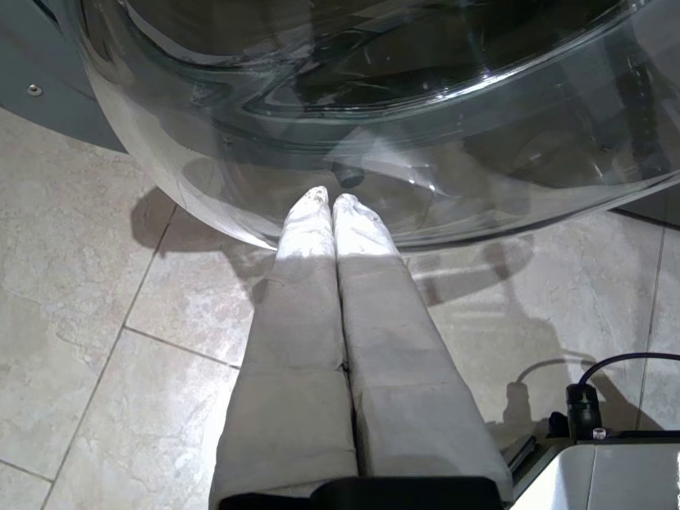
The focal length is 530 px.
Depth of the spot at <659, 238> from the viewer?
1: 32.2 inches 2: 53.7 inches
1
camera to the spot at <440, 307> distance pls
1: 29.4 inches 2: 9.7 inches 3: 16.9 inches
1
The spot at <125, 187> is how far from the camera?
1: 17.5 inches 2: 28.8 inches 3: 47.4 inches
2
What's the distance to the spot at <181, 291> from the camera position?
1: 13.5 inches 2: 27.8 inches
2
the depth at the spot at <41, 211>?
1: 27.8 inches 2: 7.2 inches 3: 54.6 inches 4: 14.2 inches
1
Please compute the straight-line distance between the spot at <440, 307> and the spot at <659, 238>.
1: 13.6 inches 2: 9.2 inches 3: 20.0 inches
1
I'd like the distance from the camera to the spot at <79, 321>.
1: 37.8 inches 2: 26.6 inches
2
